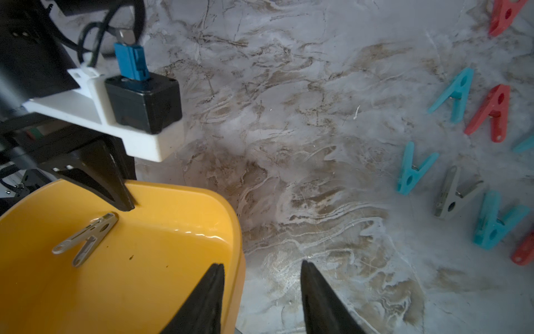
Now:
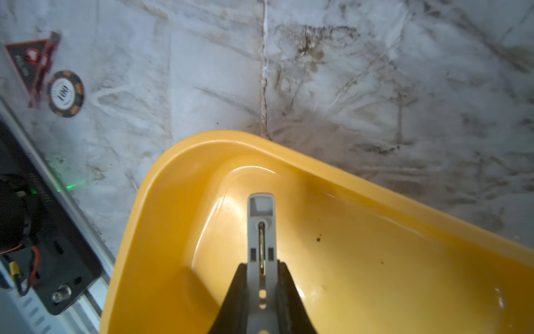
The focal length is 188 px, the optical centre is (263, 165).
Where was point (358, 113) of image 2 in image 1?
[194, 90]
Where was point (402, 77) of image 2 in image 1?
[205, 68]
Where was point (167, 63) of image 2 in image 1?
hidden
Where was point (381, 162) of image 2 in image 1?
[209, 105]
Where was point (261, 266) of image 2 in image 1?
moved
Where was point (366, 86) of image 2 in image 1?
[193, 78]
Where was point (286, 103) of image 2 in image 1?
hidden
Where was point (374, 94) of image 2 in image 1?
[197, 80]
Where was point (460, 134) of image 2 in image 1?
[234, 79]
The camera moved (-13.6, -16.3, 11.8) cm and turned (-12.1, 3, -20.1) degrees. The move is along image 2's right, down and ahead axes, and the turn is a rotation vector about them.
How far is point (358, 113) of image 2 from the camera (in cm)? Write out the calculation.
Same point in image 1: (194, 90)
Lens distortion: small
With the camera's turn undone = (194, 90) rotated by (12.1, -3, 20.1) degrees = (215, 12)
Disparity in x = 215 - 358 = -143 px
Pixels from centre = 215 - 263 = -48 px
Depth = (focal length × move right - pixels from centre × move ahead) / disparity = (188 × (-13.6) - (-48) × 11.8) / (-143) = (-2556.8 - (-566.4)) / (-143) = -1990.4 / (-143) = 13.9 cm
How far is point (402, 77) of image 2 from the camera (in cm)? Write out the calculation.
Same point in image 1: (205, 68)
Lens distortion: small, but non-square pixels can throw off triangulation
Depth ≈ 13.0 cm
